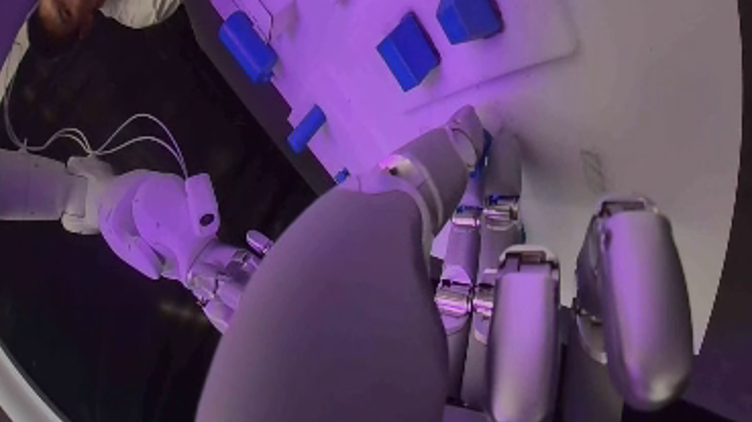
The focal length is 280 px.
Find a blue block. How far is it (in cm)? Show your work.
Position in the image: (408, 51)
Opposite edges: (394, 29), (424, 75)
Size in pixels = √((424 − 394)² + (75 − 29)²) = 55 px
Real size ≈ 2.0 cm
Depth = focal length × real size / size in pixels = 280 × 2.0 / 55 = 10.2 cm
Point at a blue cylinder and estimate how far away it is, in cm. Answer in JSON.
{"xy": [300, 137], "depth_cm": 22.8}
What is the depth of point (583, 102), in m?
0.090
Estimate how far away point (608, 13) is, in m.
0.061
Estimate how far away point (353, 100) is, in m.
0.207
